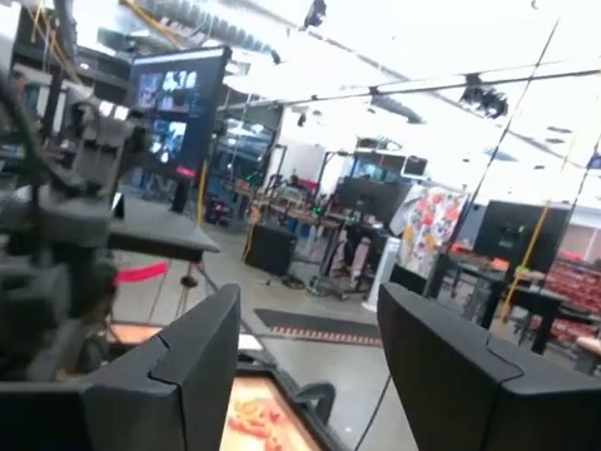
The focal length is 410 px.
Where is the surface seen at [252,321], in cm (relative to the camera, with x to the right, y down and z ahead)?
(-40.2, 79.0, 331.5)

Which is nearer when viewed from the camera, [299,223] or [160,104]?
[160,104]

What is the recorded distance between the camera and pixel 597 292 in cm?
426.8

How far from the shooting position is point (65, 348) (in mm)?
244

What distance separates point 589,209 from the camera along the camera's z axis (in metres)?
4.688

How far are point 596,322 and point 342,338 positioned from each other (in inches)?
70.20

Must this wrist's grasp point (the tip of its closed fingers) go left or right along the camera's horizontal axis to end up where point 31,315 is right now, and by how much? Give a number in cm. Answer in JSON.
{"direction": "left", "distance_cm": 13.8}

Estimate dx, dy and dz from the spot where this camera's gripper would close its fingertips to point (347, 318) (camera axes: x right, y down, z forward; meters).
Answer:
(0.461, 0.921, 3.999)

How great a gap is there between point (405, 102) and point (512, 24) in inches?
68.01

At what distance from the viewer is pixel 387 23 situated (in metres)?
4.038

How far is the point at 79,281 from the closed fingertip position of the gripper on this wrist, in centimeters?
20.9

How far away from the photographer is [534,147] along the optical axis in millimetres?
4749

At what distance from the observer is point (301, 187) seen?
5328mm

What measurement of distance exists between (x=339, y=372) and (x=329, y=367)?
82 mm

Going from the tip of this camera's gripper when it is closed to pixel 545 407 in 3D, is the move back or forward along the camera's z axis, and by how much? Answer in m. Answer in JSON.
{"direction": "back", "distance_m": 0.056}

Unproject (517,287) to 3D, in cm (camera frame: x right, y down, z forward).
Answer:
(132.8, 38.2, 255.7)

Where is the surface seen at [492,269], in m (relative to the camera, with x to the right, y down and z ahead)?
(1.297, 0.303, 2.818)

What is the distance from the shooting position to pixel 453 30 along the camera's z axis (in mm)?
3851

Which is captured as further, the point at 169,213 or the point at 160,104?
the point at 169,213

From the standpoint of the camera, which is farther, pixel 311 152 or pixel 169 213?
pixel 311 152

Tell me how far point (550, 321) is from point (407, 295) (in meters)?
2.966

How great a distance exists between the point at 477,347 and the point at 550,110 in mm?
5138

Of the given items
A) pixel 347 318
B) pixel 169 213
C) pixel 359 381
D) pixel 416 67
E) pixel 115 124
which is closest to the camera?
pixel 115 124

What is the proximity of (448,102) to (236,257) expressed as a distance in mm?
3173

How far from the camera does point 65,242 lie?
0.240 meters

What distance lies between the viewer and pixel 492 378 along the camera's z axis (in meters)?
0.063

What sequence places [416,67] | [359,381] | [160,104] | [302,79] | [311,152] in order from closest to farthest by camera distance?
[160,104] → [359,381] → [416,67] → [302,79] → [311,152]
